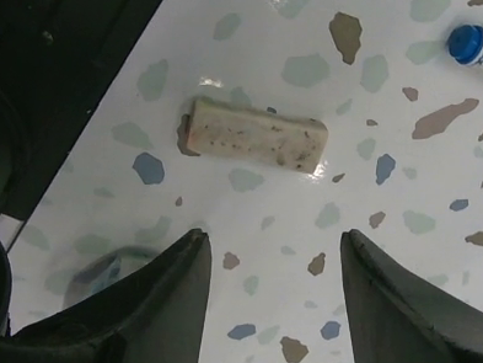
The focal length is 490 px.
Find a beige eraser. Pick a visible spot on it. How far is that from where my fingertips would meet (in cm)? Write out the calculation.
Where the fingertips would meet: pixel (273, 240), depth ≈ 14.9 cm
Beige eraser: pixel (225, 131), depth ≈ 18.4 cm
Ahead = object depth - fingertip depth = 18.4 - 14.9 = 3.5 cm
Right of the fingertips ≈ -1.8 cm
Down from the fingertips ≈ -3.7 cm
Total distance = sqrt(ahead^2 + right^2 + down^2) = sqrt(3.5^2 + (-1.8)^2 + (-3.7)^2) = 5.4 cm
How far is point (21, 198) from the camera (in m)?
0.198
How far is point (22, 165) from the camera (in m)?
0.184
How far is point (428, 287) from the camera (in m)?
0.098
